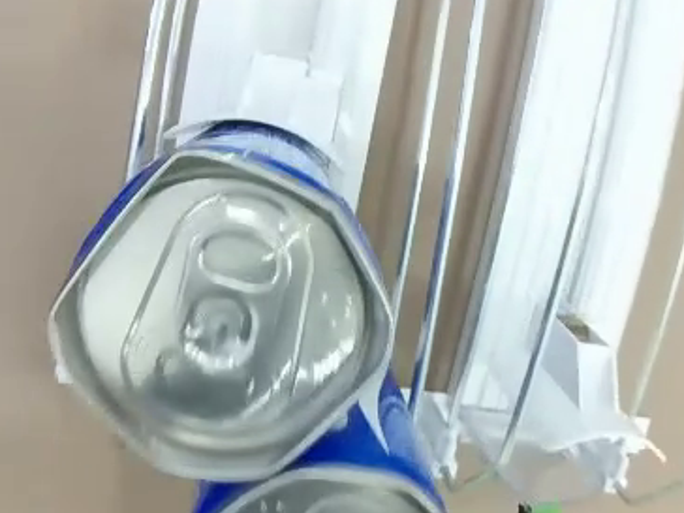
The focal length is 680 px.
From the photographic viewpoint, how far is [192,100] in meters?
0.22

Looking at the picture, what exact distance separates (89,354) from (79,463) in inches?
7.25

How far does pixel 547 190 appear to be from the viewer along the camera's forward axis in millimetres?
243

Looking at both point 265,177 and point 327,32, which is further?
point 327,32

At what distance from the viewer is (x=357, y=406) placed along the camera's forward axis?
12.9cm

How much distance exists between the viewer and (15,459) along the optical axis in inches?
9.96

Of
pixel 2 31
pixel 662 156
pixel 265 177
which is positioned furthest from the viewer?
pixel 662 156

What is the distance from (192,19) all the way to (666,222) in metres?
0.20

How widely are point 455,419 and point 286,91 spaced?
0.14 m

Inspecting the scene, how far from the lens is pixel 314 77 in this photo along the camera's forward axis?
22.5 centimetres

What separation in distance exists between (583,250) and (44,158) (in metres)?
0.20

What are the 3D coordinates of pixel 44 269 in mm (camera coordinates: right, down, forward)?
(-110, 3, 237)

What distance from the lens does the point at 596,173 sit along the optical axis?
0.24 meters

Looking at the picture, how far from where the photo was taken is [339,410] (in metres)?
0.11

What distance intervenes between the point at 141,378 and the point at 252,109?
0.14 metres

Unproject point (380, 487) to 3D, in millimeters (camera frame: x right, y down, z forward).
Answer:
(7, 39, 111)

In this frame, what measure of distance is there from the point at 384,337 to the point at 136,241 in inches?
1.62

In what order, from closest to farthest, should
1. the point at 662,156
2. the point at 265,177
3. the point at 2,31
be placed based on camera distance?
the point at 265,177, the point at 2,31, the point at 662,156

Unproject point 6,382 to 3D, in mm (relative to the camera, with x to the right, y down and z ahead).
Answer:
(-133, 48, 245)

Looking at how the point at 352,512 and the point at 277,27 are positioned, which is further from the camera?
the point at 277,27

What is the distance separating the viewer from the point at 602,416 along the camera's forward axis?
0.20 metres

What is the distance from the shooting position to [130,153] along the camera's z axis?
9.02 inches

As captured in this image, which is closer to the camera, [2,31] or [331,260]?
[331,260]
